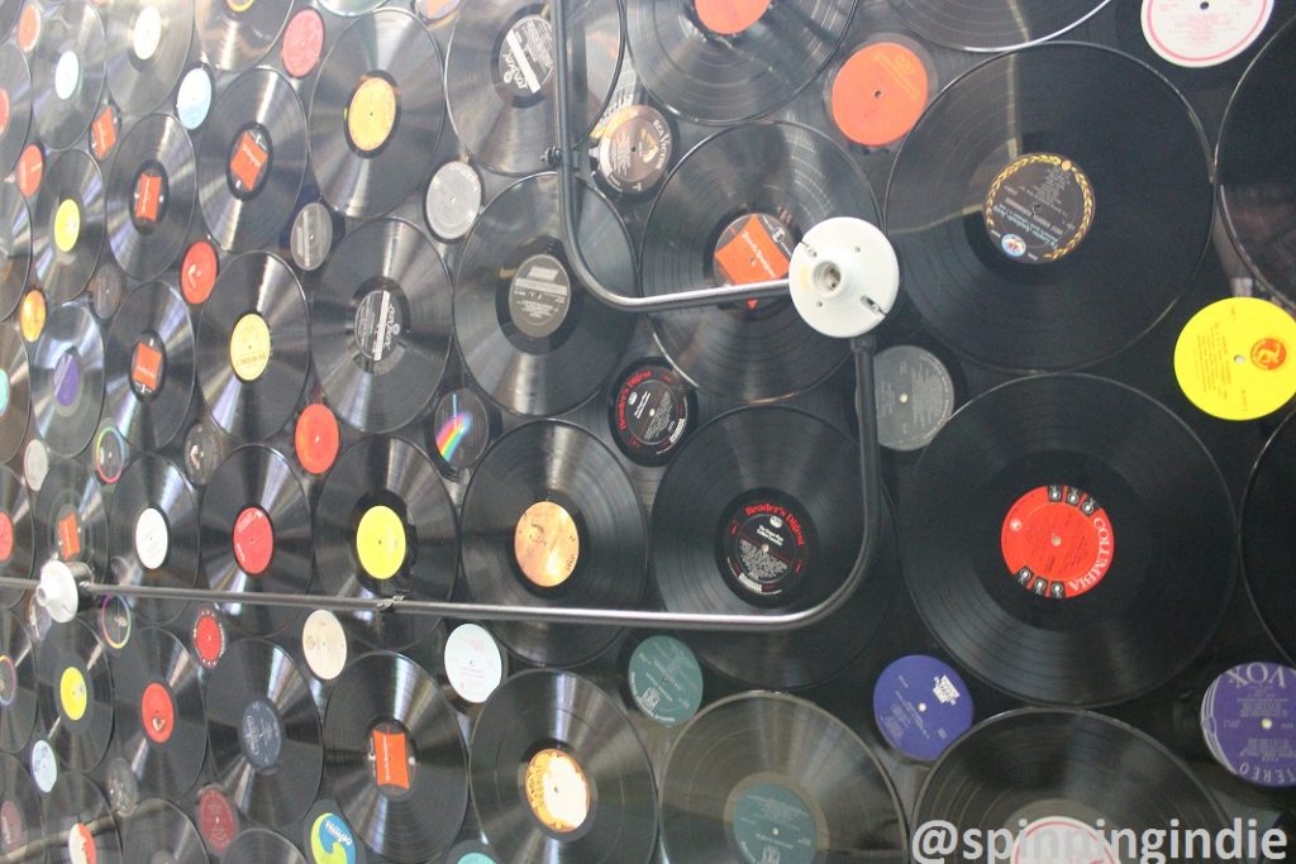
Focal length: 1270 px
Prompt: I'm curious how wide the vinyl record at column 1070, row 542 is. Round it.
Response: 30 centimeters

